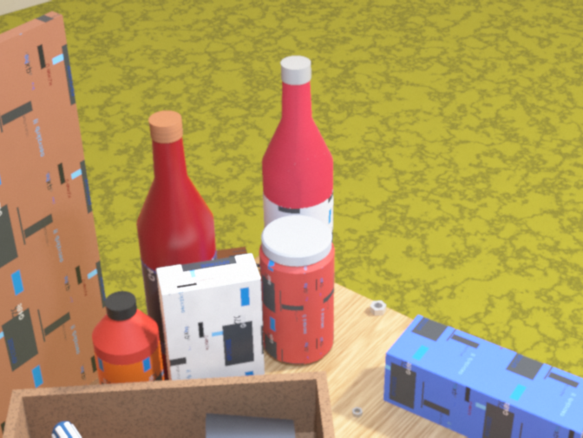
- further back: the nut at x=377, y=308 or the box at x=486, y=387: the nut
- further back: point x=362, y=311 or the bottle at x=127, y=343: point x=362, y=311
- further back: the jar at x=297, y=289 or point x=13, y=355: point x=13, y=355
